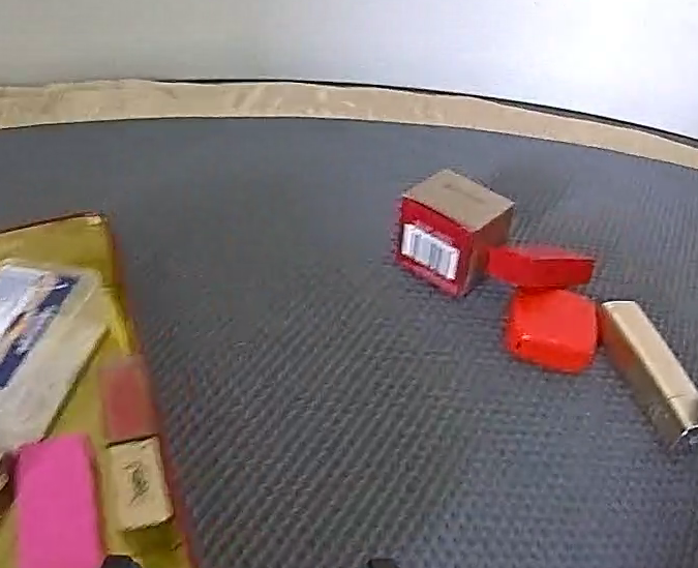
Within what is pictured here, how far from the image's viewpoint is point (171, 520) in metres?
0.196

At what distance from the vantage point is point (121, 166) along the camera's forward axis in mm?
400

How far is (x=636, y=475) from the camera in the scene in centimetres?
25.5

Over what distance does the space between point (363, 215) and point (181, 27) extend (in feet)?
0.908

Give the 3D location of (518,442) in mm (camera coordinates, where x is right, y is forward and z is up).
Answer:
(75, 263, -66)

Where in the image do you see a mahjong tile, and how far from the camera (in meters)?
(141, 485), 0.205 meters

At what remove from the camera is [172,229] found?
1.145ft

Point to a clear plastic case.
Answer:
(17,340)

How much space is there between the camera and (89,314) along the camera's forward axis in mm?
260

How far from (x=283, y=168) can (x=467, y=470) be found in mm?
233

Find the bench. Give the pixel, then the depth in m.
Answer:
(466,434), 0.263 m

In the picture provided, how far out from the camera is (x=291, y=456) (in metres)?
0.246

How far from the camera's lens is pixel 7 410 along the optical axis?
0.687 ft

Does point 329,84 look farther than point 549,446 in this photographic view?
Yes

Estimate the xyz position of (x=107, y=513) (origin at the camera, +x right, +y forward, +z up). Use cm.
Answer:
(-8.9, 21.2, -8.4)

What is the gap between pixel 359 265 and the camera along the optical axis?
0.336 m

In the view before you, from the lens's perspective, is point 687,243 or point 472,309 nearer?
point 472,309

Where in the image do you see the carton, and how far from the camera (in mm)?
(456, 232), 304 mm

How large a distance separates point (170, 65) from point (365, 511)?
0.447 metres

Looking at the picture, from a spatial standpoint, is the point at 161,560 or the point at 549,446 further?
the point at 549,446

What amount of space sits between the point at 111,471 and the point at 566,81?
51.4cm

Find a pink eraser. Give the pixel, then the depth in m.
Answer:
(58, 516), 0.196 m
